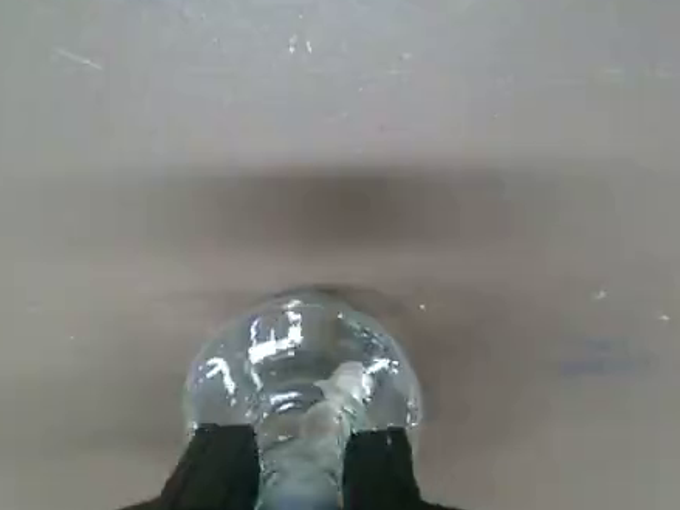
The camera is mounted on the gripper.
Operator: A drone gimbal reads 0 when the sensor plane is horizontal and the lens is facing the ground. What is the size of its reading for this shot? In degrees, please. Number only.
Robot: 14
